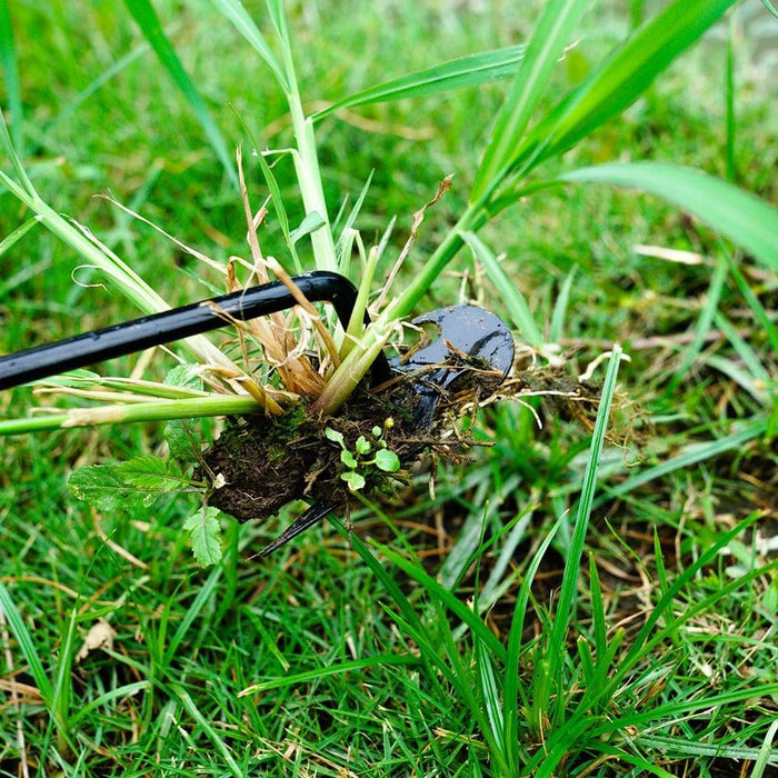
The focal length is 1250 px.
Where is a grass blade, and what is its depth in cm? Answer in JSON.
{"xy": [580, 525], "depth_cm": 40.7}
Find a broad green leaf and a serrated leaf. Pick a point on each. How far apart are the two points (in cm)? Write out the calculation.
Broad green leaf: pixel (436, 78), depth ≈ 44.3 cm
Serrated leaf: pixel (123, 482), depth ≈ 42.1 cm
Offset across the image ≈ 17.7 cm
Depth offset = 44.3 − 42.1 = 2.2 cm
Distance = √(offset across the image² + depth offset²) = √(17.7² + 2.2²) = 17.8 cm
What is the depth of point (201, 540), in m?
0.41
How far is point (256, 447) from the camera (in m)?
0.42
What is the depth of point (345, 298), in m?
0.41
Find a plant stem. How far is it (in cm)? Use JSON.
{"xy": [310, 172], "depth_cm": 44.6}
